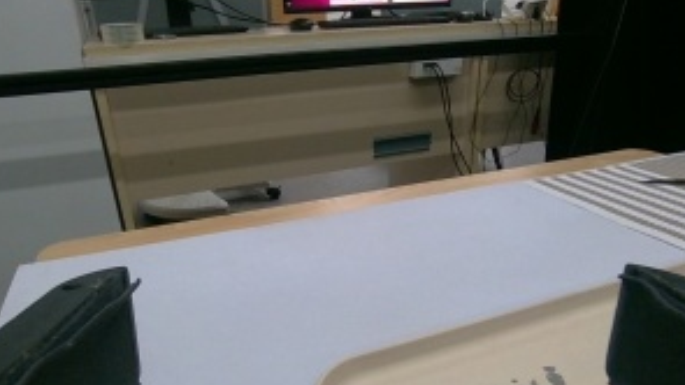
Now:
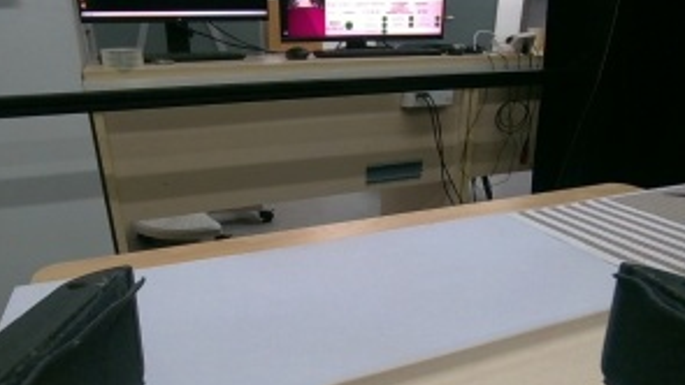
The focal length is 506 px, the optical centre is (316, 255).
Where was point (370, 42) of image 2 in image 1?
[375, 12]
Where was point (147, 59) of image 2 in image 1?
[148, 34]
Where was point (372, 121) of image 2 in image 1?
[379, 93]
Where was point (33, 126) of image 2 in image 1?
[35, 105]
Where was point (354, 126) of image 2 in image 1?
[360, 98]
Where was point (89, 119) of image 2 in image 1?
[91, 97]
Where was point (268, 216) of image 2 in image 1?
[275, 193]
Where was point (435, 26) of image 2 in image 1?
out of view
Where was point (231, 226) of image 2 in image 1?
[237, 203]
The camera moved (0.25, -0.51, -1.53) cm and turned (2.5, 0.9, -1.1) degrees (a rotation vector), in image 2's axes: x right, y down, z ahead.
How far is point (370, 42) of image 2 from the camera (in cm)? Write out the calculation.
Match in image 1: (375, 12)
Lens distortion: small
With the camera's turn undone = (375, 12) rotated by (-2.5, -0.9, 1.1) degrees = (370, 40)
Shift in y = 40 - 42 = -2 px, too small to triangulate
Estimated depth: about 176.0 cm
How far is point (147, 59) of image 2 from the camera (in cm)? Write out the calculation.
Match in image 1: (148, 34)
Lens distortion: small
With the camera's turn undone = (148, 34) rotated by (-2.5, -0.9, 1.1) degrees = (146, 56)
Shift in y = 56 - 59 = -3 px, too small to triangulate
Estimated depth: about 139.4 cm
